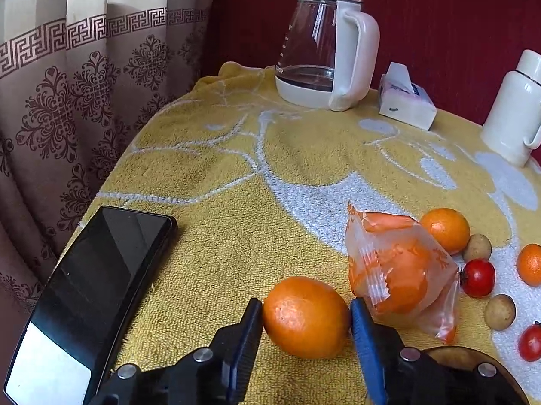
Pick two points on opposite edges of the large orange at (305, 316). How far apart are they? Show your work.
Physical span ≈ 3.6 cm
Opposite edges: (303, 358), (308, 277)
Apparent span = √((308 - 303)² + (358 - 277)²) = 81 px
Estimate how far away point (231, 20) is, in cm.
70.5
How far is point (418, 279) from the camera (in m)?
0.11
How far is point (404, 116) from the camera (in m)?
0.38
